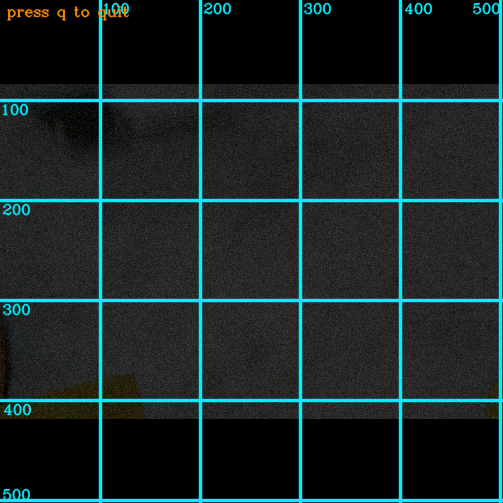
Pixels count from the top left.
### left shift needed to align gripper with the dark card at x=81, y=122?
Yes

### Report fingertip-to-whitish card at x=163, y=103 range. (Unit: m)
0.257

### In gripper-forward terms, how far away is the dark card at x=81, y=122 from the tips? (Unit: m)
0.258

